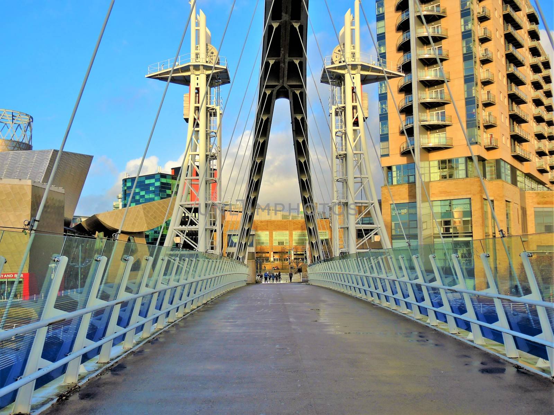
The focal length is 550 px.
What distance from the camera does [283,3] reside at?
2575 centimetres

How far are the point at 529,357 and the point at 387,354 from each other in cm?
183

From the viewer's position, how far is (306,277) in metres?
75.4

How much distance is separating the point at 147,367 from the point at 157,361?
401 mm

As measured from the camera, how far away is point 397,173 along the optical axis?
52.9 metres

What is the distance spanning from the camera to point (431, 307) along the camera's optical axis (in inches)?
409

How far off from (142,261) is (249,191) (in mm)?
38951

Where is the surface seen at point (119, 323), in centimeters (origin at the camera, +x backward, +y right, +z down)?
(-802, -230, 170)

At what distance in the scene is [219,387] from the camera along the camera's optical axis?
229 inches

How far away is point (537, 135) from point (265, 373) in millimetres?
74105

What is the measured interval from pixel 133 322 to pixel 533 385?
5.57 metres

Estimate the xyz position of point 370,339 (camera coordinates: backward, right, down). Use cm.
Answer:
(-916, 156, 220)

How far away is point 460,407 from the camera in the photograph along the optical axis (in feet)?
16.6

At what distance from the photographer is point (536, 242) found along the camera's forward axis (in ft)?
21.1

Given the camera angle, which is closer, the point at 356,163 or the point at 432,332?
the point at 432,332

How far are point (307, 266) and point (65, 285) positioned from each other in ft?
159

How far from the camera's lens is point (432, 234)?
43281 mm

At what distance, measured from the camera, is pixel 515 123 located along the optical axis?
57156mm

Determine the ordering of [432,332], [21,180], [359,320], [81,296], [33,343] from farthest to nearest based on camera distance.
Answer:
[21,180], [359,320], [432,332], [81,296], [33,343]

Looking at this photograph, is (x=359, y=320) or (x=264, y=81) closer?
(x=359, y=320)

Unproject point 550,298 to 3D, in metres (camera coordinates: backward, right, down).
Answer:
(-6.10, 3.03, 1.01)

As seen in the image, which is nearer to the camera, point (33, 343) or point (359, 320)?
point (33, 343)

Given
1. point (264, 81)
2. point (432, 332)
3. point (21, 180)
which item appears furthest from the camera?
point (21, 180)
